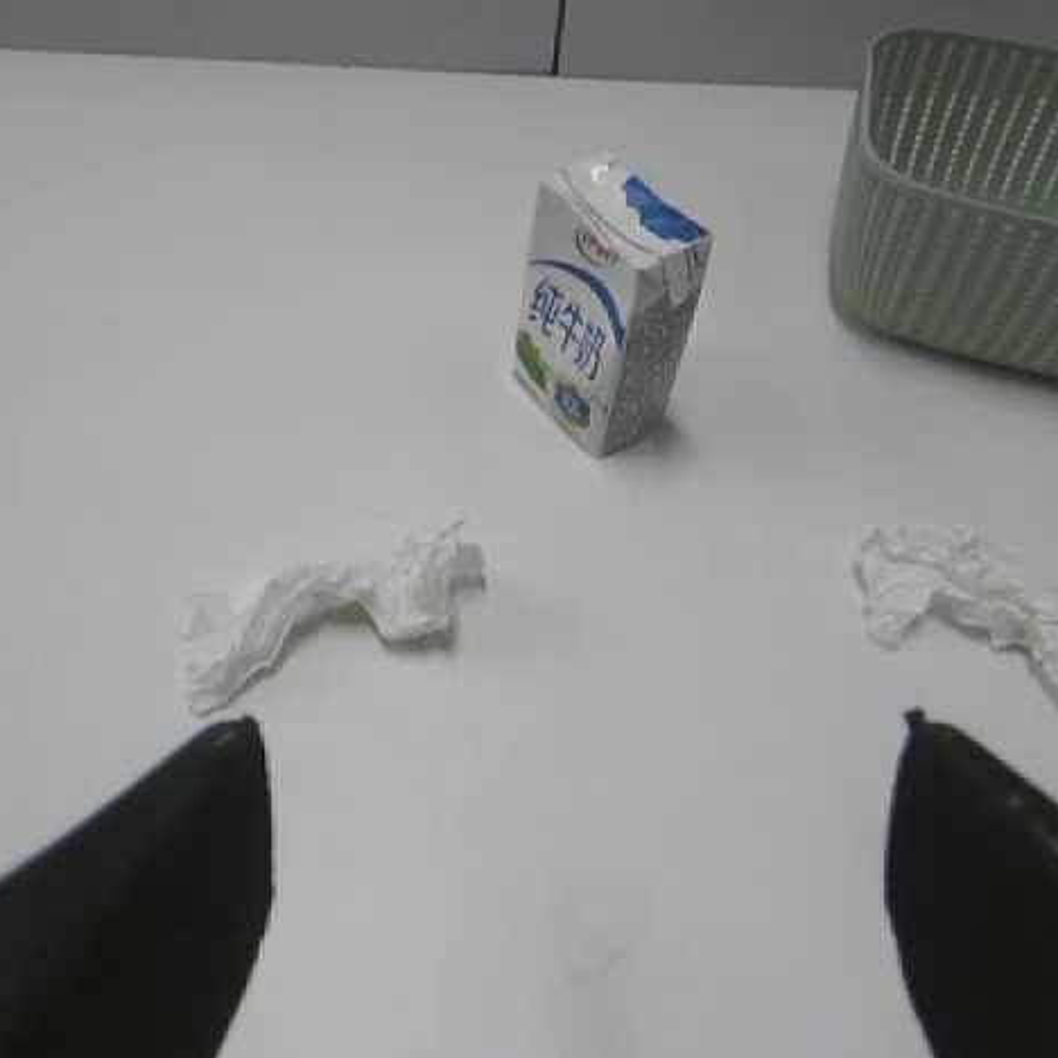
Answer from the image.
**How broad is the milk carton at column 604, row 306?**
70 millimetres

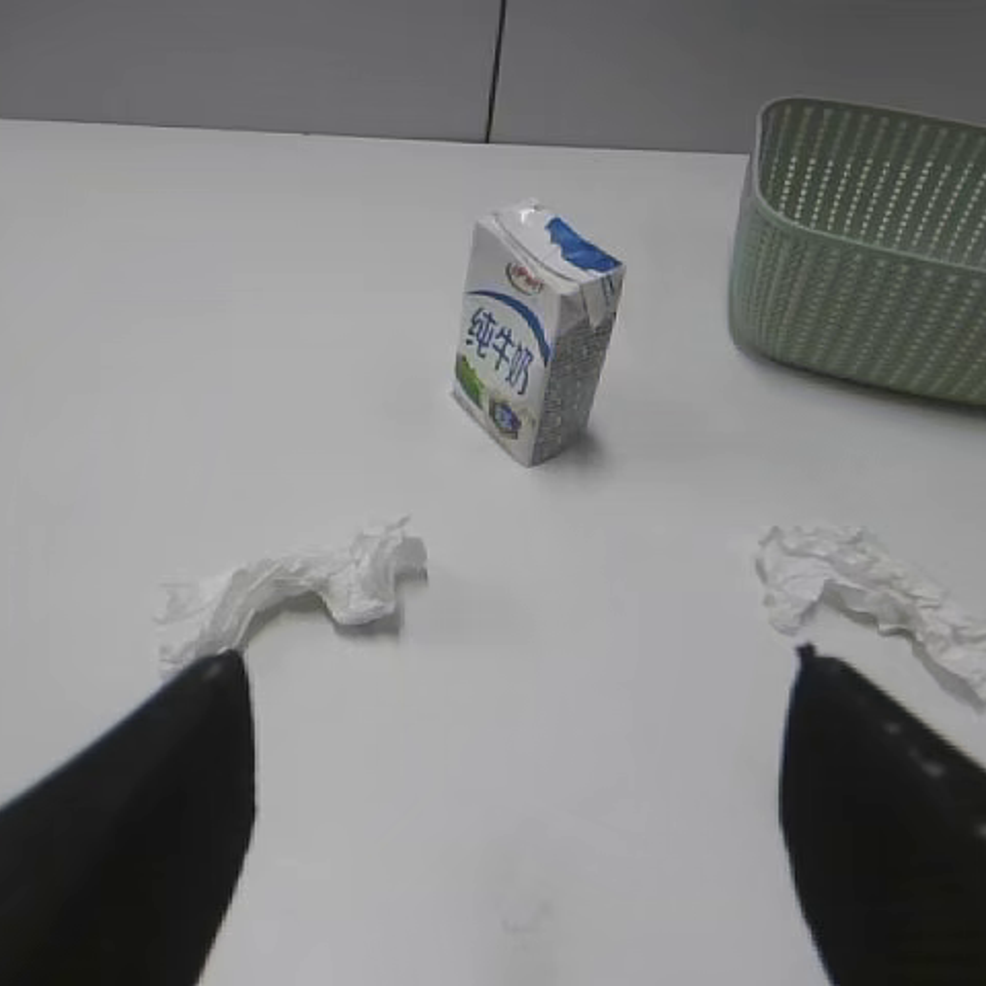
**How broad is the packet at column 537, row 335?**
71 millimetres

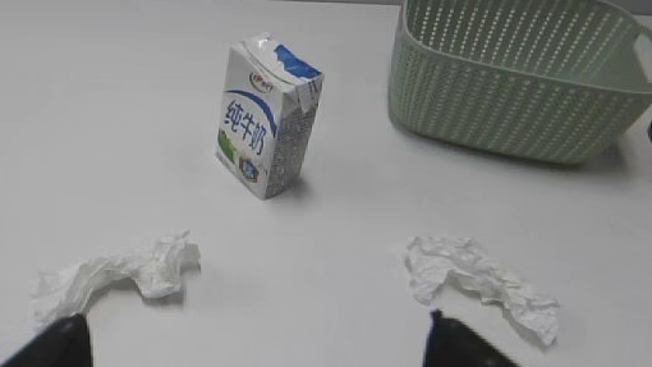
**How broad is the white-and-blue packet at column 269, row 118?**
69 millimetres

